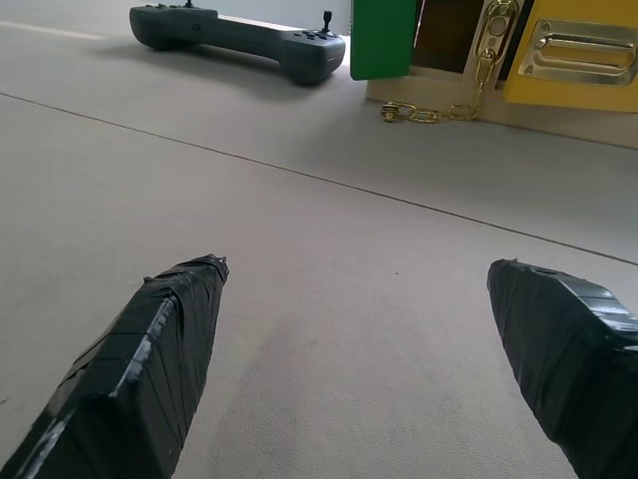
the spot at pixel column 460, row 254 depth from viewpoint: 18 cm.
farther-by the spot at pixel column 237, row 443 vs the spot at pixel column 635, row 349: 5 cm.
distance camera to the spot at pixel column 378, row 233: 19 cm.
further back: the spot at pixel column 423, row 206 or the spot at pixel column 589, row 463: The spot at pixel column 423, row 206.
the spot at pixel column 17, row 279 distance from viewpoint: 14 cm.
